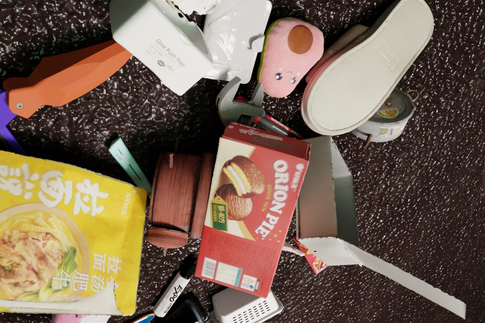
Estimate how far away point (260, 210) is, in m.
0.55
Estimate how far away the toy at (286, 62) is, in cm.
57.4
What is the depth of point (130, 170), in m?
0.58
